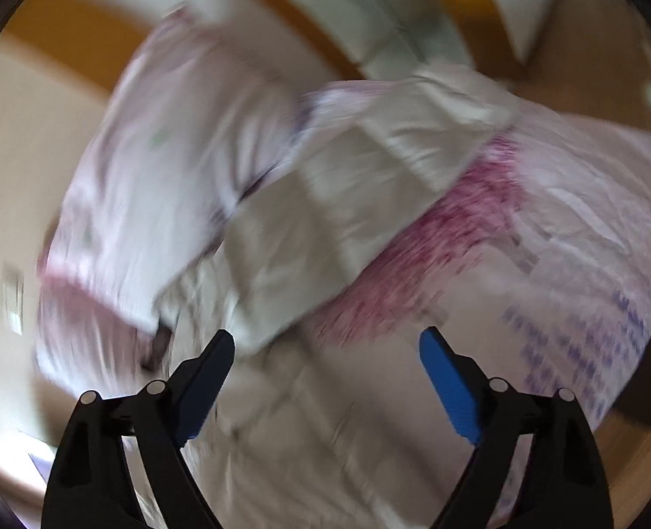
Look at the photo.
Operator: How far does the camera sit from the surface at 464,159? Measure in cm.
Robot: Roughly 17.8 centimeters.
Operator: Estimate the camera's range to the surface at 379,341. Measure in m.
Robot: Depth: 0.178 meters.
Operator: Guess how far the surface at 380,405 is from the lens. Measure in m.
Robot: Around 0.158 meters.
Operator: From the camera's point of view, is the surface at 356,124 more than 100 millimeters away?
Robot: Yes.
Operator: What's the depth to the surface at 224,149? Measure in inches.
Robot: Estimated at 12.7 inches.
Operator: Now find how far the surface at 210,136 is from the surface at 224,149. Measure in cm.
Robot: roughly 2.7 centimeters
